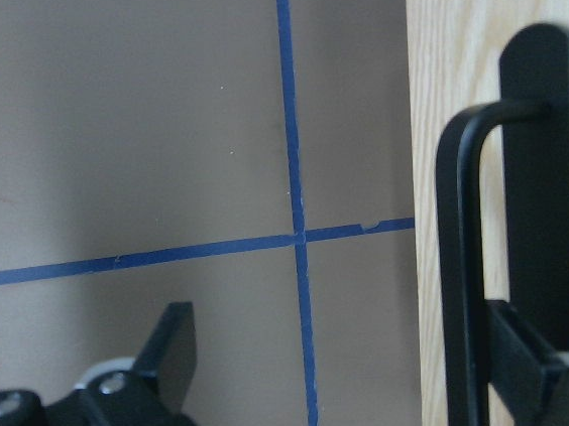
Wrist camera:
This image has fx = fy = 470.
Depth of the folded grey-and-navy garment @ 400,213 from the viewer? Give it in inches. Not visible.
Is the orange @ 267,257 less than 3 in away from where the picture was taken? No orange visible.
